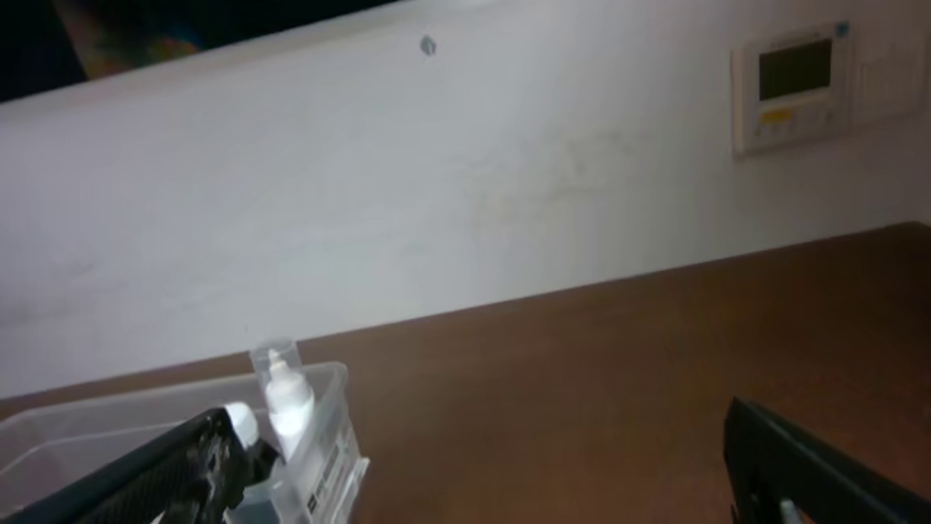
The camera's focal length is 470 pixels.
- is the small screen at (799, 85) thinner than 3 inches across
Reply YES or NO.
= YES
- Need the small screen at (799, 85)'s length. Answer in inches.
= 3.1
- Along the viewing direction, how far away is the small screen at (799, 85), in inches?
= 21.7
